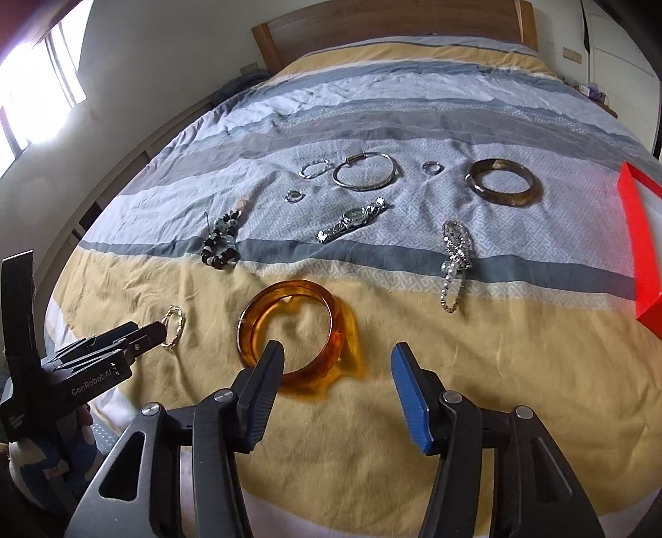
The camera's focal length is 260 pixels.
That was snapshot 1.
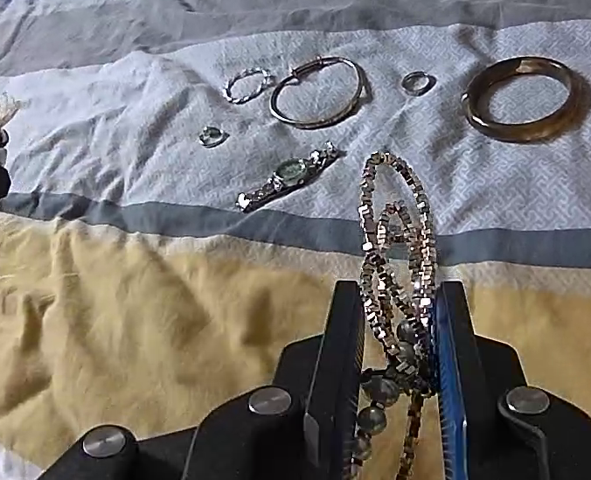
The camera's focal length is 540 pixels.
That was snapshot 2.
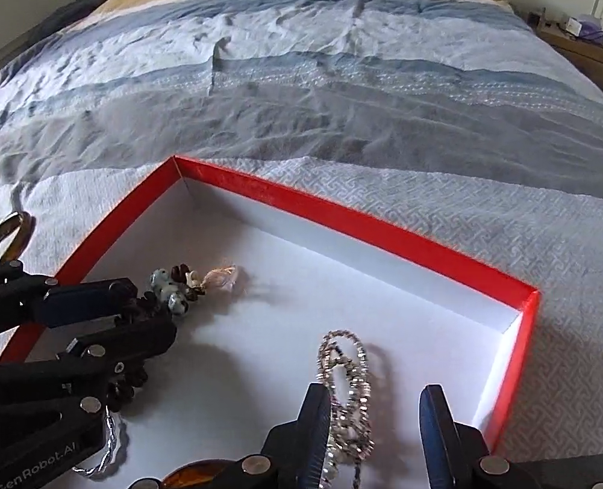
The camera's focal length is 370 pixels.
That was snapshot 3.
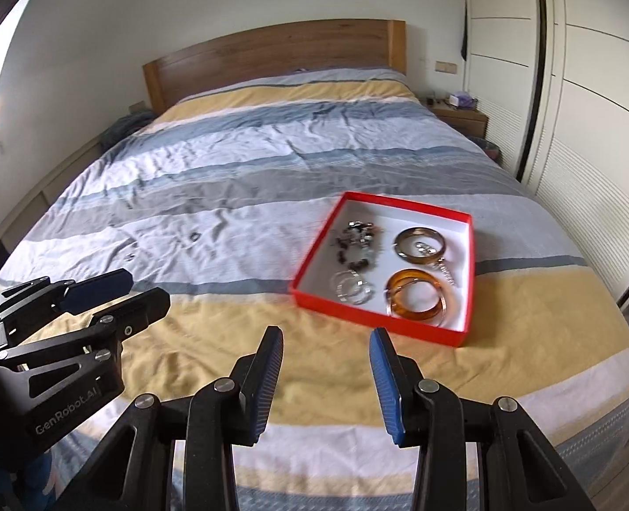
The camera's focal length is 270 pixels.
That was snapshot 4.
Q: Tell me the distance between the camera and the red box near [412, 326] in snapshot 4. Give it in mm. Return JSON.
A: {"estimate_mm": 263}
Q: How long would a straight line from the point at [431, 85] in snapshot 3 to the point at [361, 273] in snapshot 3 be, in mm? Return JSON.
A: {"estimate_mm": 269}
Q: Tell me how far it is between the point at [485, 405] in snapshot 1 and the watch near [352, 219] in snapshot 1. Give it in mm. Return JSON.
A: {"estimate_mm": 176}
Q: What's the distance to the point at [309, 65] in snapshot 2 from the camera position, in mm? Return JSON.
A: {"estimate_mm": 400}
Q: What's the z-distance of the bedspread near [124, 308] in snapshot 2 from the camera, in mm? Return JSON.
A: {"estimate_mm": 314}
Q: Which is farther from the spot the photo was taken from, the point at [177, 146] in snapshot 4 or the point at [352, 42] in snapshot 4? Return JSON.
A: {"estimate": "point at [352, 42] in snapshot 4"}
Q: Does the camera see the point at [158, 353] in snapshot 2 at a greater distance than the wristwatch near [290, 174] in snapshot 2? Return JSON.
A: {"estimate": false}
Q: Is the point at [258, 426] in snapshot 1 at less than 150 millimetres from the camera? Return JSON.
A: {"estimate": true}
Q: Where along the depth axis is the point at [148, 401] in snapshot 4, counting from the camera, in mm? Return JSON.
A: {"estimate_mm": 63}
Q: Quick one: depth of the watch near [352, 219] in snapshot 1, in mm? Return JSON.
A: {"estimate_mm": 218}
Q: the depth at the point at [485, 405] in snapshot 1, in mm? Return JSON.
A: {"estimate_mm": 109}
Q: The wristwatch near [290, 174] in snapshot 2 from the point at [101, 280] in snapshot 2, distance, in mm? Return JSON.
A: {"estimate_mm": 142}
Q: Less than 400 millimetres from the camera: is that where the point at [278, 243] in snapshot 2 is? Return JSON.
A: {"estimate": true}
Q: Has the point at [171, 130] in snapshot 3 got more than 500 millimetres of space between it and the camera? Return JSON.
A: {"estimate": false}
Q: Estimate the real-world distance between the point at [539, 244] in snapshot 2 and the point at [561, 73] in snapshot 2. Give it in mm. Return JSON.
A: {"estimate_mm": 132}
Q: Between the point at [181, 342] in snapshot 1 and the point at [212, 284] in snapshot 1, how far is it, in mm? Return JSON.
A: {"estimate_mm": 60}
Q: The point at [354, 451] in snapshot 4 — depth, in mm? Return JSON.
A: {"estimate_mm": 194}
